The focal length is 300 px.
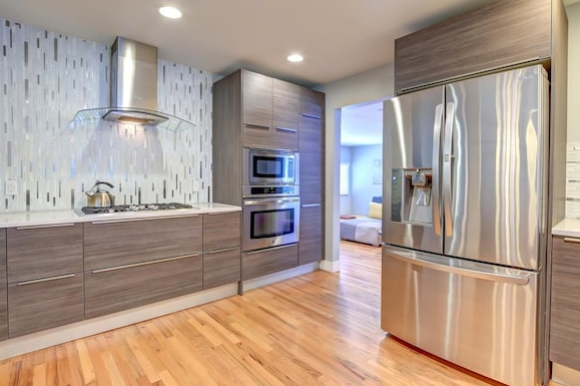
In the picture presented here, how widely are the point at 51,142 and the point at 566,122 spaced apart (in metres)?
3.91

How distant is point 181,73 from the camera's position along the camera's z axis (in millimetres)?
3267

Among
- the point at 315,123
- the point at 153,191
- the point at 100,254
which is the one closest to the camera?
the point at 100,254

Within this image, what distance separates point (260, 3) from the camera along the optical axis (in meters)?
2.09

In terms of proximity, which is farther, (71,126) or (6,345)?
(71,126)

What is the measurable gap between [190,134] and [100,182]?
1.06 m

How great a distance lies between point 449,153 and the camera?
75.4 inches

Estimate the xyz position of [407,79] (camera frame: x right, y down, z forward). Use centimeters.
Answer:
(87, -84, 225)

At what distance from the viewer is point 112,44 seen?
2.71m

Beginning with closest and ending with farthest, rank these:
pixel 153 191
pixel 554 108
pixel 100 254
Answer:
1. pixel 554 108
2. pixel 100 254
3. pixel 153 191

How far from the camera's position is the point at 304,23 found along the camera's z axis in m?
2.36

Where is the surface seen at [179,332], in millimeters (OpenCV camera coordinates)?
(-869, 1096, 2391)

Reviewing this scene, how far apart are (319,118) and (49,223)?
294 cm

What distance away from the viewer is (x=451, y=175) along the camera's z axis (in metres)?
1.92

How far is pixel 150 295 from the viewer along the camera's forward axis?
252cm

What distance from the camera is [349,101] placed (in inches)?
143

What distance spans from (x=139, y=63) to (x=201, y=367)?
2532mm

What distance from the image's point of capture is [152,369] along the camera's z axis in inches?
75.5

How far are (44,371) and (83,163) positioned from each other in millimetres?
1609

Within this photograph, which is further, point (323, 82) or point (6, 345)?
point (323, 82)

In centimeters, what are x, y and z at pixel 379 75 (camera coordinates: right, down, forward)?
(97, -128, 328)

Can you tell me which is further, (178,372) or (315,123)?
(315,123)

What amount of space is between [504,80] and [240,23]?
187 centimetres
